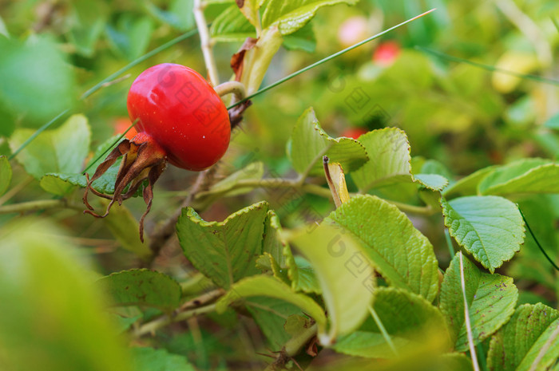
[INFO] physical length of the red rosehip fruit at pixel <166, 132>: 3.7 centimetres
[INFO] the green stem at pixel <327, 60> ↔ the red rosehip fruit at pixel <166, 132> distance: 4.4 centimetres
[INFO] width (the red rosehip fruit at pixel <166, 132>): 2.2 centimetres
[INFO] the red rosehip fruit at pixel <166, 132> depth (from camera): 12.1 centimetres
